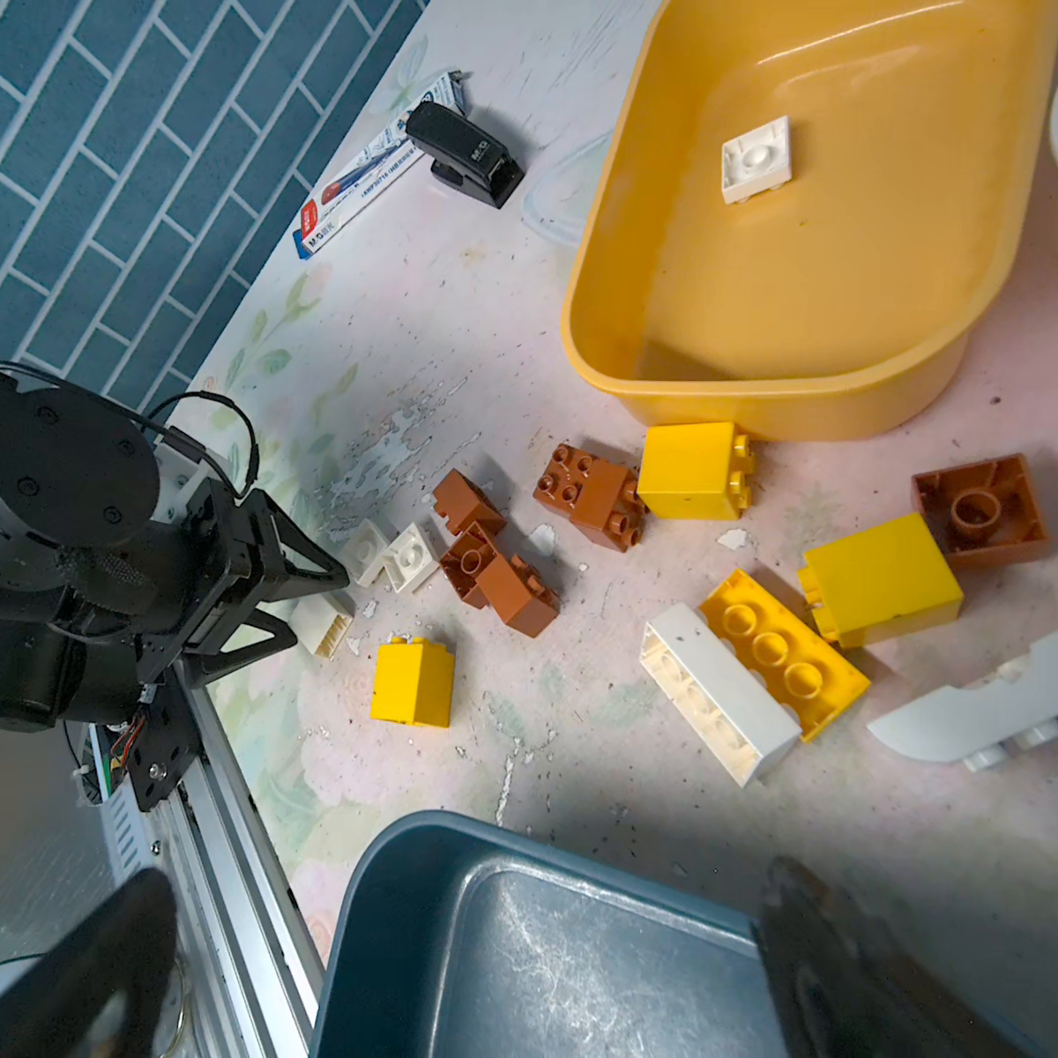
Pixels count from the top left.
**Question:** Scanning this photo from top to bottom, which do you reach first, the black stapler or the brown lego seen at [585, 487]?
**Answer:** the black stapler

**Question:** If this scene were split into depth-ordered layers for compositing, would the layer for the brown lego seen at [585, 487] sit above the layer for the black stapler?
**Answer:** yes

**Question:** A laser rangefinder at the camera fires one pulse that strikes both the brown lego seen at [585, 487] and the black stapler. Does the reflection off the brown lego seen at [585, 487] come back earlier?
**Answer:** yes

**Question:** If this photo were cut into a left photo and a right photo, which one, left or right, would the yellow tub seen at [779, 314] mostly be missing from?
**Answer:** left

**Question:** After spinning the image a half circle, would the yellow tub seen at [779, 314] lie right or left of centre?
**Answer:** left

